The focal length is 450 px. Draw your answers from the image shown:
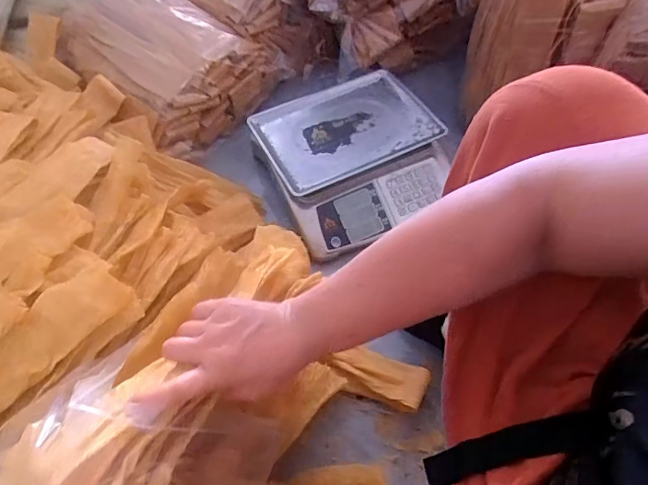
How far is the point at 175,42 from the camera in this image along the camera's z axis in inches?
36.35

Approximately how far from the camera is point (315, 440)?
27.05 inches

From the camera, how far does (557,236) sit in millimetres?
310

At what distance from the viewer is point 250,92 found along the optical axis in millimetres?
1040

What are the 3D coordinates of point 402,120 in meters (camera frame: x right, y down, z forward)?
(0.160, -0.248, 0.934)

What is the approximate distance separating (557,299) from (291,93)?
36.79 inches

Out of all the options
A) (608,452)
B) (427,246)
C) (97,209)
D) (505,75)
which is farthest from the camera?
(505,75)

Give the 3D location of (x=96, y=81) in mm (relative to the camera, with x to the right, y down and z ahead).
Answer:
(-472, -333, 930)

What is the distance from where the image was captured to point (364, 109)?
959mm

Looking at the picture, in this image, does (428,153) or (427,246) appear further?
(428,153)

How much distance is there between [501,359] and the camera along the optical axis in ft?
1.38

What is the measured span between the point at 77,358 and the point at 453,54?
1062mm

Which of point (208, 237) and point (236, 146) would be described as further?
point (236, 146)

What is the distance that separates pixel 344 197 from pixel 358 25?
0.45 meters

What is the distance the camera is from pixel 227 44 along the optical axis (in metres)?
0.97

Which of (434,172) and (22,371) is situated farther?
(434,172)

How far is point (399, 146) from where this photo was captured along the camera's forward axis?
2.974 ft

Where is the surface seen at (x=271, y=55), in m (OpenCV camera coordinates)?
(-0.119, -0.421, 1.030)

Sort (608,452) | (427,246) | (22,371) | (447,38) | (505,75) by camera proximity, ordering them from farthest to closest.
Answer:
1. (447,38)
2. (505,75)
3. (22,371)
4. (427,246)
5. (608,452)

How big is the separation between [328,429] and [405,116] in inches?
24.85

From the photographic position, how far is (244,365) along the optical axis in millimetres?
366

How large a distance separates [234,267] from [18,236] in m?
0.32

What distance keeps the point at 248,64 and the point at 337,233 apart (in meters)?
0.44
